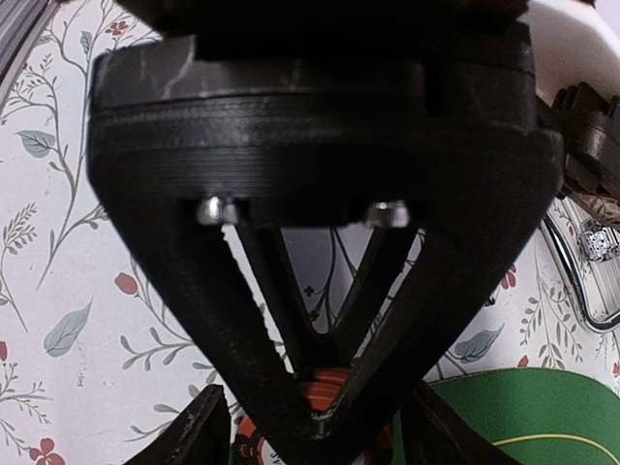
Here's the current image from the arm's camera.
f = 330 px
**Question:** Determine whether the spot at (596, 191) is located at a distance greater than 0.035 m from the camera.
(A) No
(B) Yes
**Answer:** B

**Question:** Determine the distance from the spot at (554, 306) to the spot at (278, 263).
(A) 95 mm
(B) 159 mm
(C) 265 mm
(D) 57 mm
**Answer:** B

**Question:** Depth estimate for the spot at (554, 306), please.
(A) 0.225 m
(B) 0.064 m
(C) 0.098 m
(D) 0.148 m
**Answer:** D

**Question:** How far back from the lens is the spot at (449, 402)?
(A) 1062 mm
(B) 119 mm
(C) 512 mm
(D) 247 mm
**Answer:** B

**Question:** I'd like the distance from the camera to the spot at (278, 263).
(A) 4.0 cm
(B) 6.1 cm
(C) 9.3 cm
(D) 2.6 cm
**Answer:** C

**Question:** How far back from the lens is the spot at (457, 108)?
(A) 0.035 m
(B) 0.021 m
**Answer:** A

